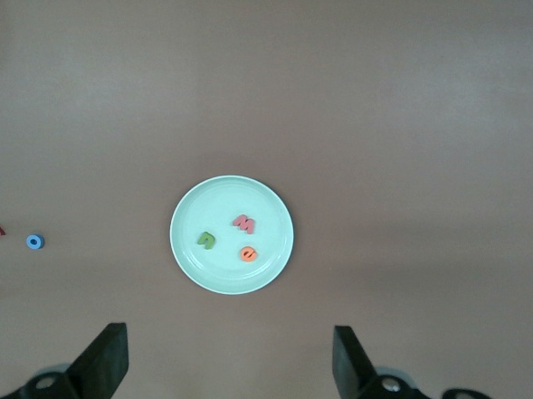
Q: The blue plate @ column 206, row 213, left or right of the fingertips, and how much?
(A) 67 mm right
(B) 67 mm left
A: B
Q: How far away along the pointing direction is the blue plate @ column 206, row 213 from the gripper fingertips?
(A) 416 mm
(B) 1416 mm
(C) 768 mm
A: A
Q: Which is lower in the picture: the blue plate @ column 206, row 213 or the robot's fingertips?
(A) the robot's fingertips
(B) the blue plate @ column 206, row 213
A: A
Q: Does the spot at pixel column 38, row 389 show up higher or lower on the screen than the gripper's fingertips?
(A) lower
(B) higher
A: A
